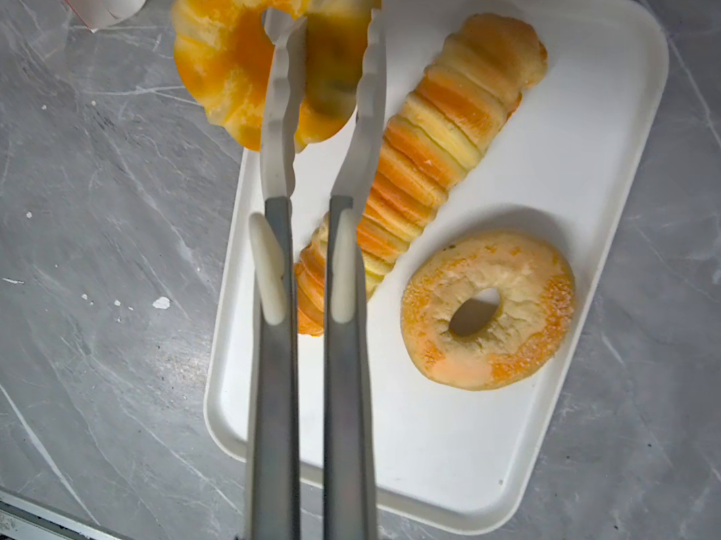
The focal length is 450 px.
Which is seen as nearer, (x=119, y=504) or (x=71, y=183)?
(x=71, y=183)

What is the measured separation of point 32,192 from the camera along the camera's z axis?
12.42 inches

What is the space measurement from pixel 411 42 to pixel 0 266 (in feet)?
1.094

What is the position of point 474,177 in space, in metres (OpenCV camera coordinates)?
(0.066, -0.050, 0.288)

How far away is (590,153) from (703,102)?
60mm

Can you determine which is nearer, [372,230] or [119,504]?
[372,230]

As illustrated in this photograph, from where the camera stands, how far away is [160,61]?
299 mm

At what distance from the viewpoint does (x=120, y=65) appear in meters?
0.301

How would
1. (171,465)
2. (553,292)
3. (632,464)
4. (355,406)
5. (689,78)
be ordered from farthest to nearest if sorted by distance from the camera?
(171,465) > (632,464) > (689,78) > (553,292) > (355,406)

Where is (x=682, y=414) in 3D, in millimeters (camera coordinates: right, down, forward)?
(194, 84, 296)

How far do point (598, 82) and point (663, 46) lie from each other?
3.0 centimetres

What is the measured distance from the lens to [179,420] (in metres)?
0.324

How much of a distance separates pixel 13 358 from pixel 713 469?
1.631ft

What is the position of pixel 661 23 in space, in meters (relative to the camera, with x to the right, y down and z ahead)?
(0.159, -0.123, 0.277)

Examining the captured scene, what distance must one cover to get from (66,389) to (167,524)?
5.11 inches

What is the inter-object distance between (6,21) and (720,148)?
0.456m

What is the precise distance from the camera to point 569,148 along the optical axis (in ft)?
0.929

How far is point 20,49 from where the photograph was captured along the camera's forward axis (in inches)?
12.02

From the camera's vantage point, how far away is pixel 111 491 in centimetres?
33.6

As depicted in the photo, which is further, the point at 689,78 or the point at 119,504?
the point at 119,504

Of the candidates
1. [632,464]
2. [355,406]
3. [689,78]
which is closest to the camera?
[355,406]

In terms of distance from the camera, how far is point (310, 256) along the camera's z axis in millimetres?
277

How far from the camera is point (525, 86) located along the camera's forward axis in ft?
0.883
